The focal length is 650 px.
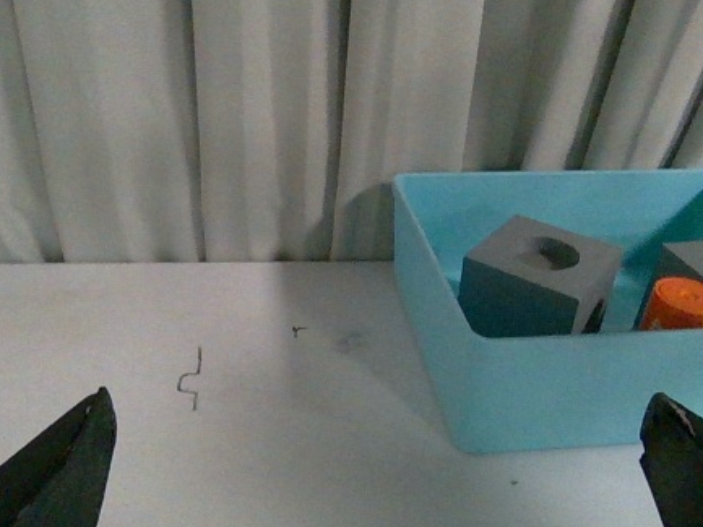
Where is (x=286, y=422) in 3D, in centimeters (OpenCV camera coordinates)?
(-4.6, 11.1, 45.2)

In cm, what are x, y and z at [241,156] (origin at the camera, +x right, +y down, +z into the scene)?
(-9.5, -9.2, 55.3)

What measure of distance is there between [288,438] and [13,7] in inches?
15.07

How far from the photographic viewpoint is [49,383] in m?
0.471

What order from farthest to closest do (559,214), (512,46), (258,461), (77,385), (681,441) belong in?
(559,214), (512,46), (77,385), (258,461), (681,441)

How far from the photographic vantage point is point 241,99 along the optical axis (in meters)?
0.520

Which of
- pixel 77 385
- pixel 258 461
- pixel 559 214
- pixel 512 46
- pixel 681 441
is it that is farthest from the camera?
pixel 559 214

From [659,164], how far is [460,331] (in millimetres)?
334

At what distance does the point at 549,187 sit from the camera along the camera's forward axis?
59.3cm

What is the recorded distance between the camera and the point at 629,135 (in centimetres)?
58.5

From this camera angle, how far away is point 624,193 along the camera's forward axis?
23.97 inches

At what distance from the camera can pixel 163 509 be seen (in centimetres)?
38.5

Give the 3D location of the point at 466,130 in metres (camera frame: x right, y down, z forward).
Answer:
(0.100, -0.117, 0.576)

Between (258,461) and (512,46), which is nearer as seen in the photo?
(258,461)

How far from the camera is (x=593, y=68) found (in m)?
0.551

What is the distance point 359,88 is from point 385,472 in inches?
11.58

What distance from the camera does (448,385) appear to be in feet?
1.455

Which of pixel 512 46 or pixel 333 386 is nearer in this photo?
pixel 333 386

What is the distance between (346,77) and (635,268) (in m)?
0.347

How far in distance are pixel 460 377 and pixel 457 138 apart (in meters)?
0.234

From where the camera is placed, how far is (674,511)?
95 mm

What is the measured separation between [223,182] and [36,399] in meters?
0.234
